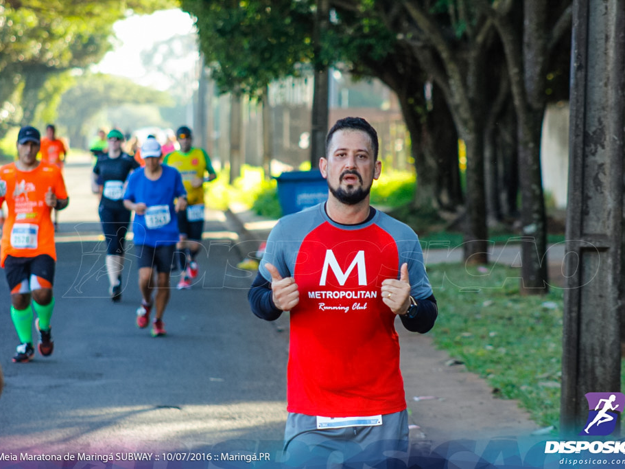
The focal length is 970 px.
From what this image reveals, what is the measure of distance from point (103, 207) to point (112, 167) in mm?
482

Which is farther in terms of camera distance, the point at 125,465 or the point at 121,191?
the point at 121,191

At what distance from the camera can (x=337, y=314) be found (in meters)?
3.73

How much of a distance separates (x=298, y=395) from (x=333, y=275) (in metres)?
0.50

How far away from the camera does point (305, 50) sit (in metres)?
17.5

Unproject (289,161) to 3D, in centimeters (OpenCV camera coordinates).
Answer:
(-125, -392, 5171)

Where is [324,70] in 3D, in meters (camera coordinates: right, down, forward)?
(0.17, -2.44, 14.41)

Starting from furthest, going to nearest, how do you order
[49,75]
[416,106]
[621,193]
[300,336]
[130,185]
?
1. [49,75]
2. [416,106]
3. [130,185]
4. [621,193]
5. [300,336]

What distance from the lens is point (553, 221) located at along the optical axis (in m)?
21.3

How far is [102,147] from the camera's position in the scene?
1470 cm

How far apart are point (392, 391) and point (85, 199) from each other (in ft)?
91.8

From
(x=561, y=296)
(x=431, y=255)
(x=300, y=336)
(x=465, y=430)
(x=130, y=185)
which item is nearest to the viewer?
(x=300, y=336)

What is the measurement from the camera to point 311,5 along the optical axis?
17.4 metres

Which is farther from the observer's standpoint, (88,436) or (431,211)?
(431,211)

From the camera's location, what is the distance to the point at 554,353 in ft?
29.0

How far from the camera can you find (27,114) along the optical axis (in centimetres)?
7130

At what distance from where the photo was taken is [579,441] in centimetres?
557

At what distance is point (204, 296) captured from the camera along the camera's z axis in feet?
40.4

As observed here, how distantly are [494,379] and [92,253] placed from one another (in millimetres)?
8121

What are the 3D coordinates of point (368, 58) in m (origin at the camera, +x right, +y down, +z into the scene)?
(1.15, -3.64, 20.03)

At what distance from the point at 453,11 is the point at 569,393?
967 centimetres

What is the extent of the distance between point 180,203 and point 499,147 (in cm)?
1552

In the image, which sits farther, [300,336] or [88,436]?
[88,436]
